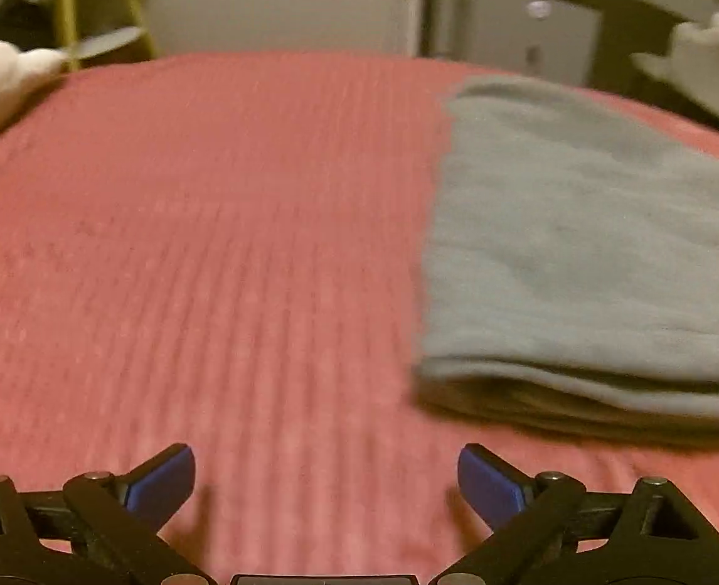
The camera sees the pants near (610, 259) at a depth of 20.5 cm.
The spot at pixel (26, 299) has a depth from the camera of 24.0 cm.
Given the spot at pixel (96, 466) and the spot at pixel (290, 131), the farther one from the lens is the spot at pixel (290, 131).
Compared with the spot at pixel (334, 231), the spot at pixel (694, 141) is farther from the lens by 16.5 cm.
The segment joining the spot at pixel (127, 404) and the pants near (610, 259) has a length of 23.9 cm.
The depth of the spot at pixel (445, 52) is 134.8 cm.
The range from the camera to the spot at pixel (127, 404) is 19.6 cm.
